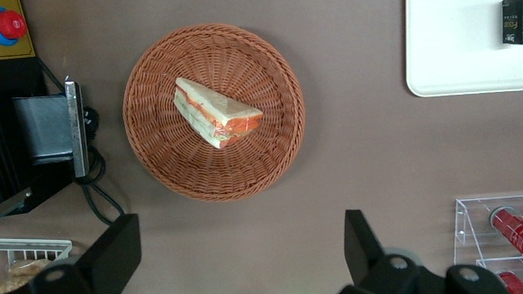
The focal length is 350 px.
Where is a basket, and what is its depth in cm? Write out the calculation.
Position in the image: (270, 167)
Edges: (122, 112), (304, 112)
Apparent size = 304 - 122 = 182 px
Actual size ≈ 29.3 cm
Depth = focal length * actual size / apparent size = 350 * 29.3 / 182 = 56.3 cm
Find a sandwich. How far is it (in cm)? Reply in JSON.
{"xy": [216, 114], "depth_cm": 49.8}
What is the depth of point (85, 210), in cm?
65.8
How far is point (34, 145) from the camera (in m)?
0.561
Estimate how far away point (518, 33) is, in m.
0.547
